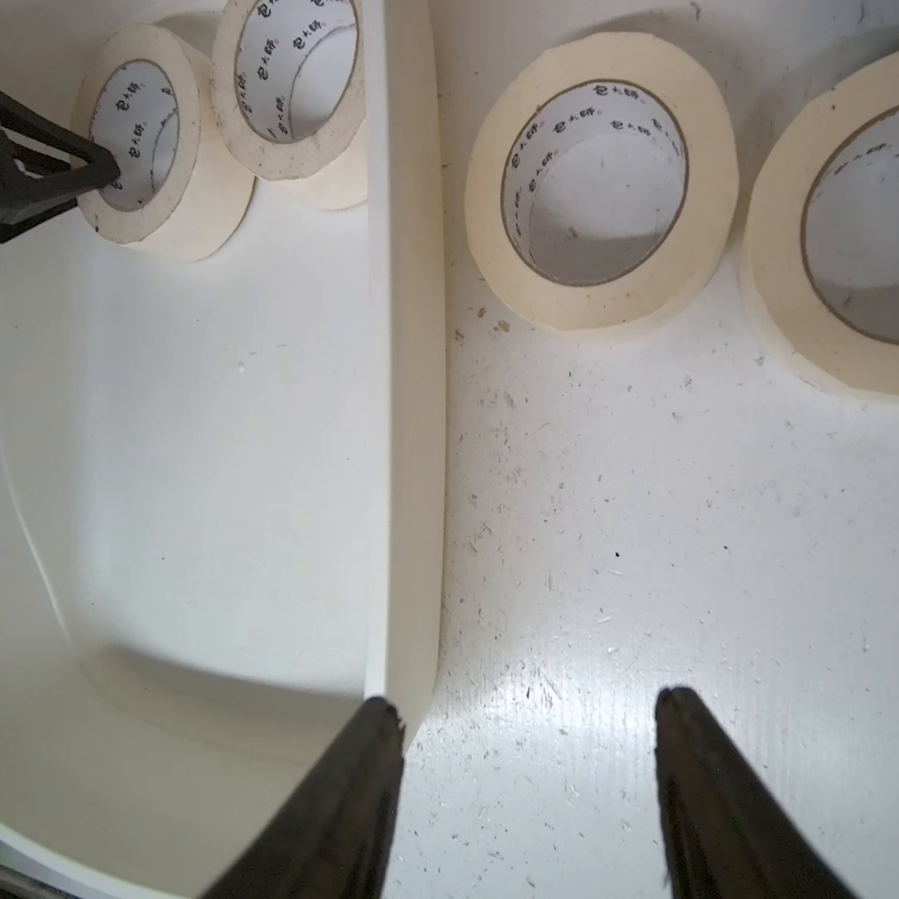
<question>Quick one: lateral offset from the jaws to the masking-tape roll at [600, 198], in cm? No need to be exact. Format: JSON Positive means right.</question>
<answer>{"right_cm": 4}</answer>
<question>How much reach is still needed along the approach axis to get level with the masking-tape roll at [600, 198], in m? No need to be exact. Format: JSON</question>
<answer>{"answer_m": 0.21}</answer>
